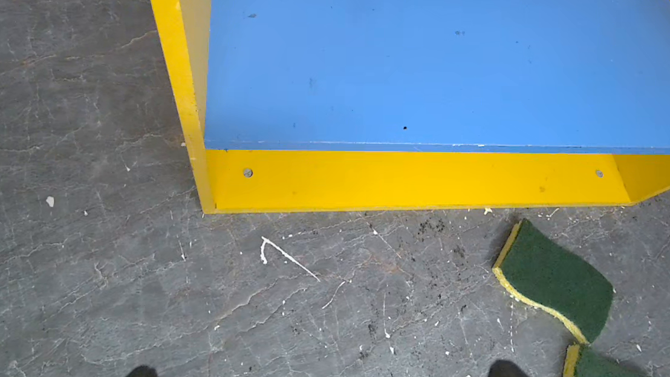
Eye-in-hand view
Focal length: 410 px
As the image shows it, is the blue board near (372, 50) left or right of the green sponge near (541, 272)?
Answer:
left
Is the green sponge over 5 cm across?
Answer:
yes
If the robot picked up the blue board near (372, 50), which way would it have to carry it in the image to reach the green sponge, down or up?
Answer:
down
